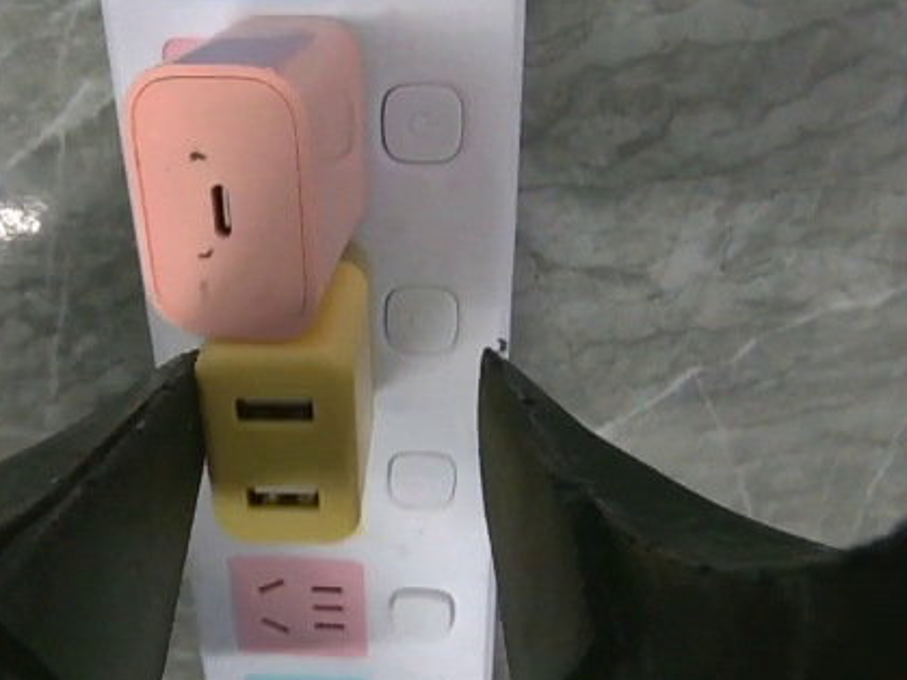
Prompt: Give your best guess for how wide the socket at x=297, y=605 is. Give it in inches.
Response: 1.3

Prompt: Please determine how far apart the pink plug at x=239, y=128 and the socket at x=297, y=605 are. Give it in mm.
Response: 143

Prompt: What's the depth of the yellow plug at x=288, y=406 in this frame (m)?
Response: 0.135

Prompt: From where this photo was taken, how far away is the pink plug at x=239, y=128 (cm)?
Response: 11.7

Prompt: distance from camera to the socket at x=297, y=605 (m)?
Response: 0.215

